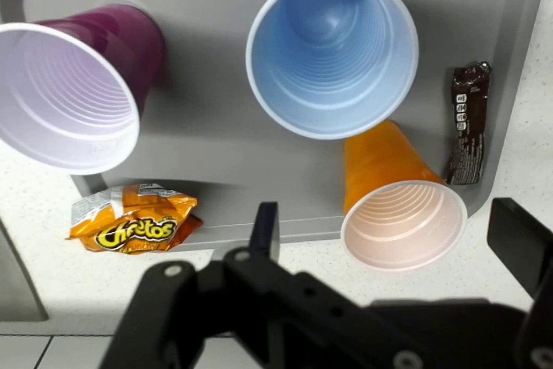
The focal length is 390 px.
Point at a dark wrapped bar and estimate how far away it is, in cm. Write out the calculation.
Location: (468, 124)
Opposite edges: (462, 185), (472, 63)
Size in pixels = sqrt((472 - 462)^2 + (185 - 63)^2) = 122 px
Actual size: about 11.7 cm
Depth = focal length * actual size / size in pixels = 390 * 11.7 / 122 = 37.4 cm
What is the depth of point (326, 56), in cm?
31.2
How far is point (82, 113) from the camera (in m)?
0.27
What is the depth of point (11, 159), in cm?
38.4
